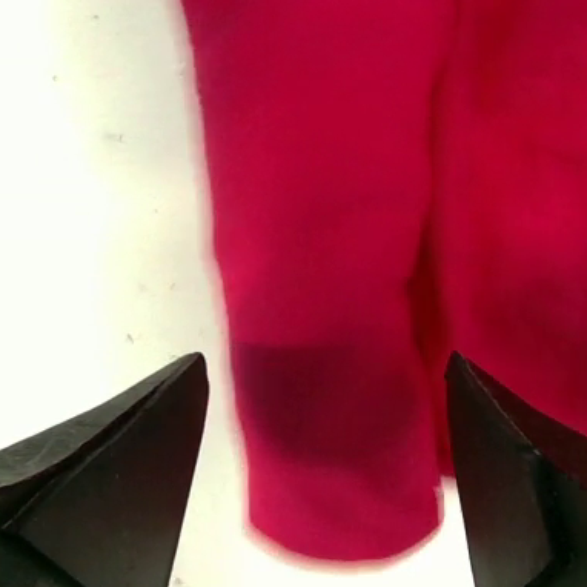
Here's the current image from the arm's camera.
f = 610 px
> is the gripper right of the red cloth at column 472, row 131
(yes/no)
No
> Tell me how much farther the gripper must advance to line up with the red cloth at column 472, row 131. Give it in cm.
5.0 cm
